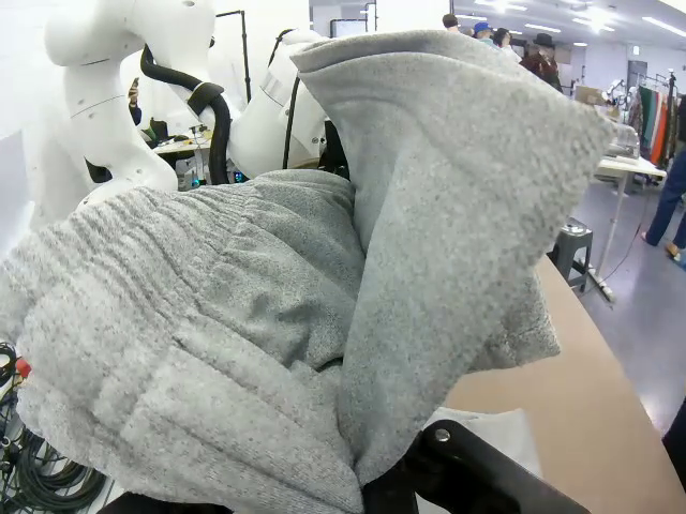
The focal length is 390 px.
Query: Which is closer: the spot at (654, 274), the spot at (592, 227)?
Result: spot at (654, 274)
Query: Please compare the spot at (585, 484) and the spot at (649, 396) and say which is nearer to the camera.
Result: spot at (585, 484)
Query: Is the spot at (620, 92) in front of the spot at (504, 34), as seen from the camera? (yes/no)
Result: no
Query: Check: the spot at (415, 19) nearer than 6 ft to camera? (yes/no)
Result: no
